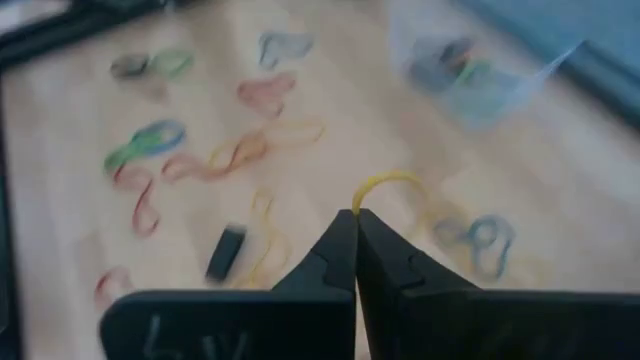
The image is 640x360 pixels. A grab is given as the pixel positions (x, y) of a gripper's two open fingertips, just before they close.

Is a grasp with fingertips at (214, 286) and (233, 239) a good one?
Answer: No

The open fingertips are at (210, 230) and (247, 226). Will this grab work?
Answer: No

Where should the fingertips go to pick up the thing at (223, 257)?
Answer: [[210, 250], [243, 263]]

